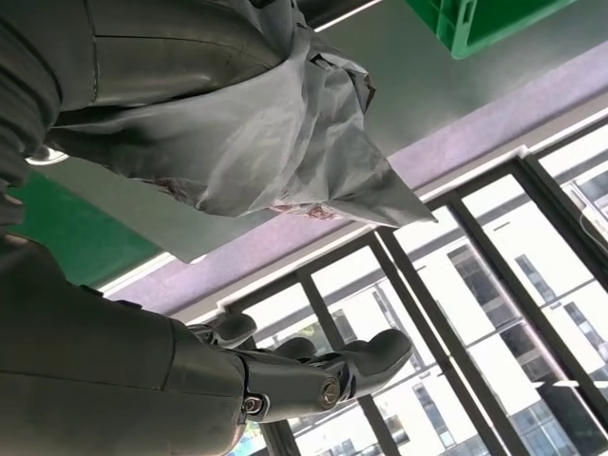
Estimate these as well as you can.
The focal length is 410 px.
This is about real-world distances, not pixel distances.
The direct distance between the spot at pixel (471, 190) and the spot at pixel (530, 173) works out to 0.45 meters.
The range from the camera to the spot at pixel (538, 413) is 2.68 meters.
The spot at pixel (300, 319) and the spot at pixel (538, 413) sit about 1.72 meters from each other.
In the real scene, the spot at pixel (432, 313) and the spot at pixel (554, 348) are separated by 0.82 meters, point to point.
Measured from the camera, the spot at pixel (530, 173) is 3.12 meters away.
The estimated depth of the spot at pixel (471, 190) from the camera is 3.19 meters.
